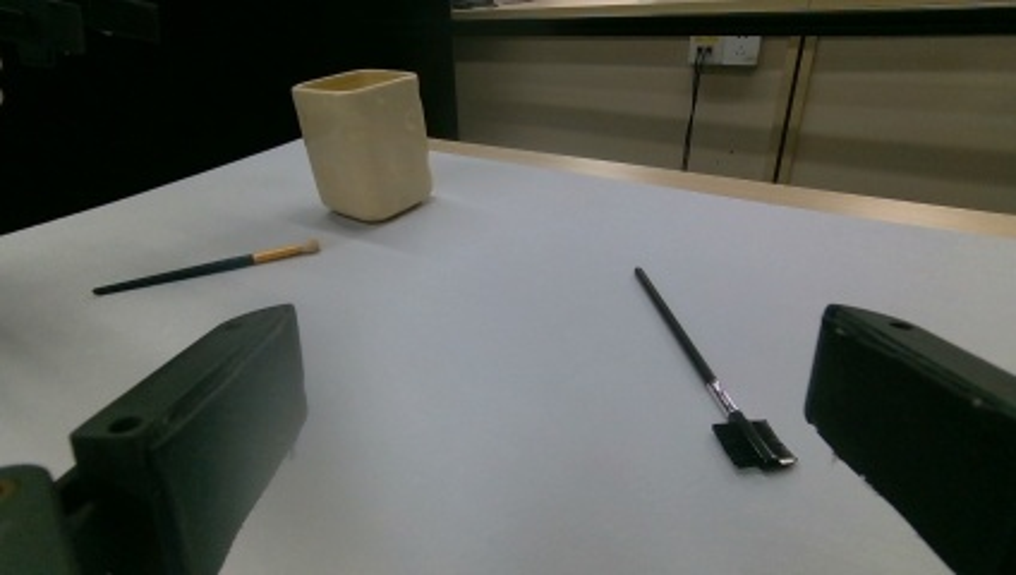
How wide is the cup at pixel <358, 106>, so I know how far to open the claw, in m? 0.100 m
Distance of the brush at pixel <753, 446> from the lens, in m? 0.212 m
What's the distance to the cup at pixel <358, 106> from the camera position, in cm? 39.0 cm
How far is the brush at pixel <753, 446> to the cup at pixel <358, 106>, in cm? 34.2 cm
